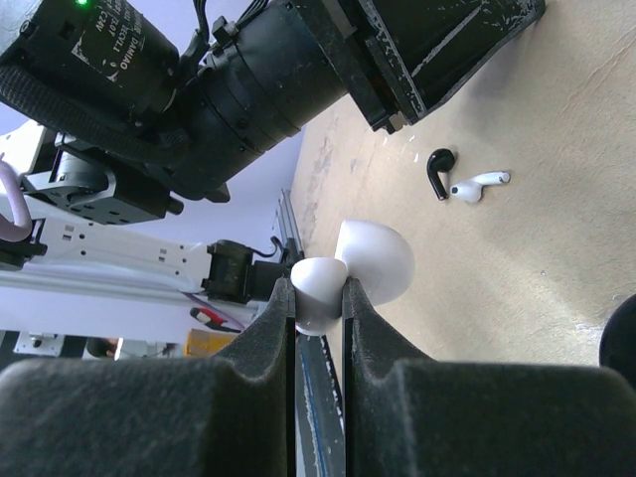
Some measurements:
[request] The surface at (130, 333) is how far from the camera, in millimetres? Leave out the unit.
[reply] 1123
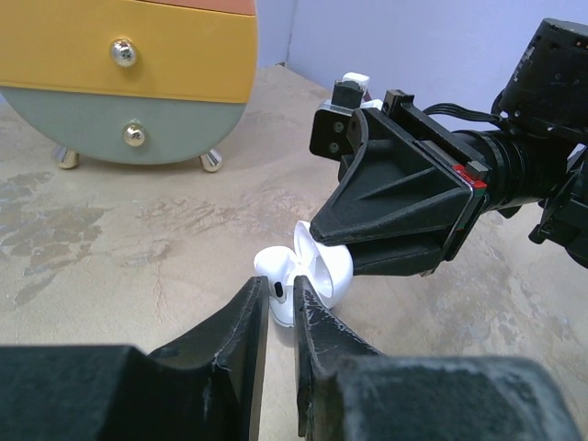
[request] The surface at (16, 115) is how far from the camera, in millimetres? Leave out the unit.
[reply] 443
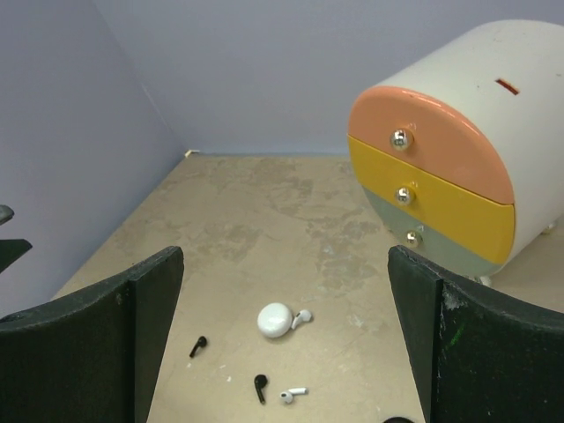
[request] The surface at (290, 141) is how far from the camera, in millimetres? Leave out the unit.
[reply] 792
